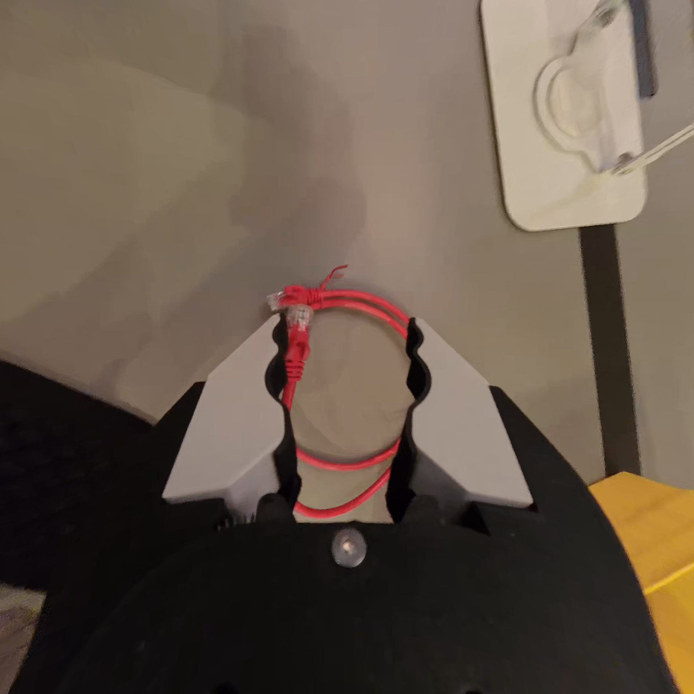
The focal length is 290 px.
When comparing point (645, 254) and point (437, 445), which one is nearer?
point (437, 445)

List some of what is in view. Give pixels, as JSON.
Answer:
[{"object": "coiled red ethernet cord", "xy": [360, 300]}]

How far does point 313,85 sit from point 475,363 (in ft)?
0.900

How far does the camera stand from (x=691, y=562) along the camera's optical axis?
0.194m

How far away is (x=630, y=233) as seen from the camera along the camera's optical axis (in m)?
0.304

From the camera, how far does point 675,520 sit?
0.759ft

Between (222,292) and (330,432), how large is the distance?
145mm

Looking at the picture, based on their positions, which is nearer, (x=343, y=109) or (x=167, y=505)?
(x=167, y=505)

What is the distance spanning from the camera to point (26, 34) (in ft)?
0.645

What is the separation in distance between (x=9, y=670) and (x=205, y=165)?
39.2cm

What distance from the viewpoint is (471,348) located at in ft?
0.895

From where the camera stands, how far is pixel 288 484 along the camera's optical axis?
23.3 cm

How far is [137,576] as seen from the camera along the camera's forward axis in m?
0.049

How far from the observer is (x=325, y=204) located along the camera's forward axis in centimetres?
24.1

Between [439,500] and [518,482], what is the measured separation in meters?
0.018

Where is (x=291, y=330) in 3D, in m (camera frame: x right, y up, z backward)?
(-0.035, 0.011, -0.184)

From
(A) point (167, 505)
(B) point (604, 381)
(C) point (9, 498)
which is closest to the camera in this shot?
(A) point (167, 505)

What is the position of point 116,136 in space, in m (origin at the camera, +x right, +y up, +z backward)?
(-0.166, 0.152, -0.210)
